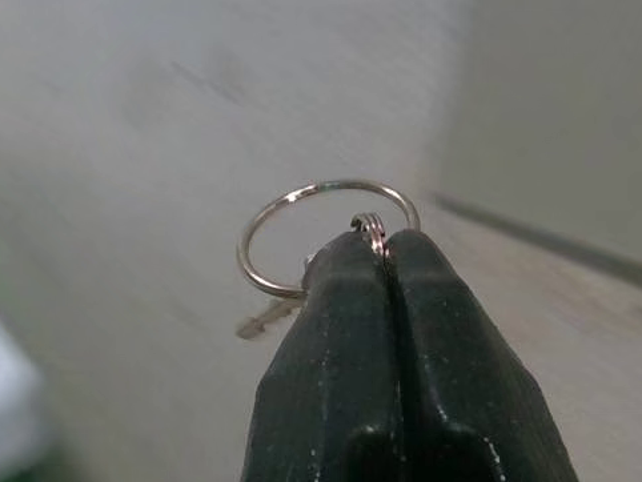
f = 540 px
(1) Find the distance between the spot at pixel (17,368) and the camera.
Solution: About 28.0 cm
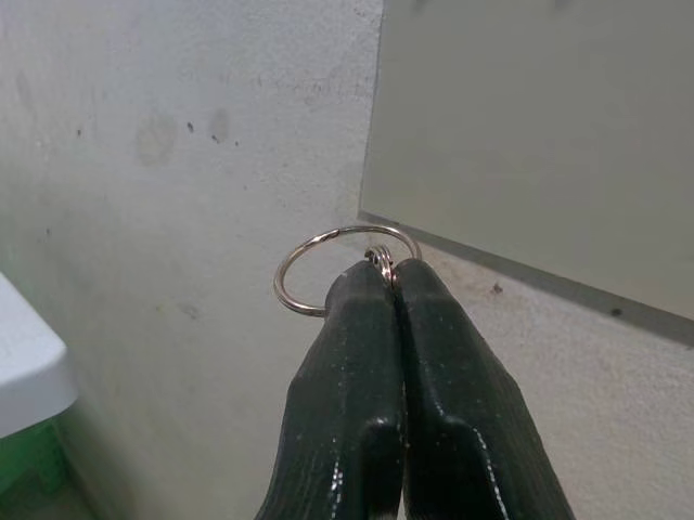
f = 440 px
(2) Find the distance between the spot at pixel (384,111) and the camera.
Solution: About 23.6 cm
